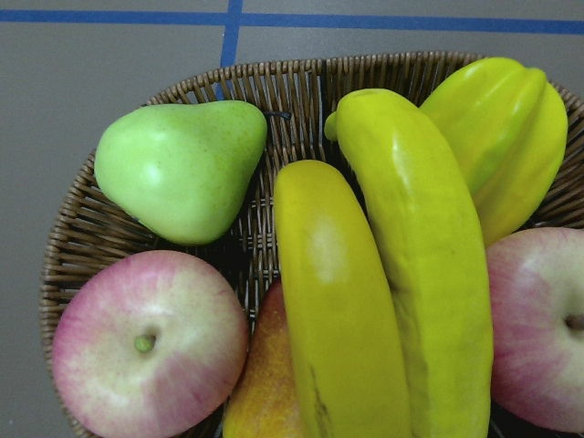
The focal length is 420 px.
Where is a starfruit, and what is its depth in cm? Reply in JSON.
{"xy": [503, 137], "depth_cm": 17.8}
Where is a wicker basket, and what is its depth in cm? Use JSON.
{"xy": [82, 245], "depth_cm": 23.0}
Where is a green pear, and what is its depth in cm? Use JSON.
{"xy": [182, 164], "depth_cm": 18.8}
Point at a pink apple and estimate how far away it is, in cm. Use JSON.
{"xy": [147, 343], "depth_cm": 16.9}
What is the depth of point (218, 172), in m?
0.197
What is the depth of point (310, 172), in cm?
16.3
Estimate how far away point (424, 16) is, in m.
0.282
